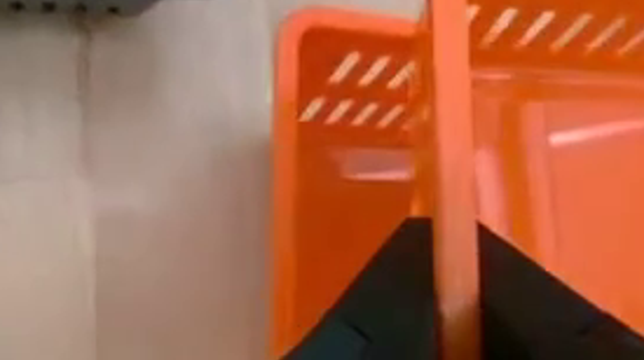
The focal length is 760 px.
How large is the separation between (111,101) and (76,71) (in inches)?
0.43

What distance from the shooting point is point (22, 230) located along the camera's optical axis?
17.5 centimetres

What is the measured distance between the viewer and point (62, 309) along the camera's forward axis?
175 millimetres

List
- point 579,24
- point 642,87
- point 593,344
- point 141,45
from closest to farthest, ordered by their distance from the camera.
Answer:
point 593,344
point 579,24
point 642,87
point 141,45

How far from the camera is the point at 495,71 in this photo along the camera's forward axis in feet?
0.510

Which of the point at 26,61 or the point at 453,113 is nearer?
the point at 453,113

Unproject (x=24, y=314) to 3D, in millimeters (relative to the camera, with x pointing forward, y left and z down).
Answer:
(172, 65, 29)

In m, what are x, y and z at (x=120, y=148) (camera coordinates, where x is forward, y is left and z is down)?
(0.184, 0.048, -0.008)

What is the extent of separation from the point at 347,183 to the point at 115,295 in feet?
0.196

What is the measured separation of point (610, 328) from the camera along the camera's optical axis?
72mm

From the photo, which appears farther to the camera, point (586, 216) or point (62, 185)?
point (62, 185)

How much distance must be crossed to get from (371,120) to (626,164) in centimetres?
5.6

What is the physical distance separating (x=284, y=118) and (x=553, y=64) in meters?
0.058

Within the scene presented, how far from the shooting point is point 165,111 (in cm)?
18.9

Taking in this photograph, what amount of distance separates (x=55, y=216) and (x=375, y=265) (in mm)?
111

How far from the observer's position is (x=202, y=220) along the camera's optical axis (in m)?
0.188

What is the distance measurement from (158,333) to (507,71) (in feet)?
0.322

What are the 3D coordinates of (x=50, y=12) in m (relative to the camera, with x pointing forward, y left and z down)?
(0.184, 0.065, -0.040)

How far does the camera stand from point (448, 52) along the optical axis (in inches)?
3.50

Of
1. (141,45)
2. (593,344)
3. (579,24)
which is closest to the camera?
(593,344)

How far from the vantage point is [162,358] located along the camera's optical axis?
7.09 inches

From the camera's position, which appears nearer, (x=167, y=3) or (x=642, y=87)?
(x=642, y=87)

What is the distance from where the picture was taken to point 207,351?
18.3cm
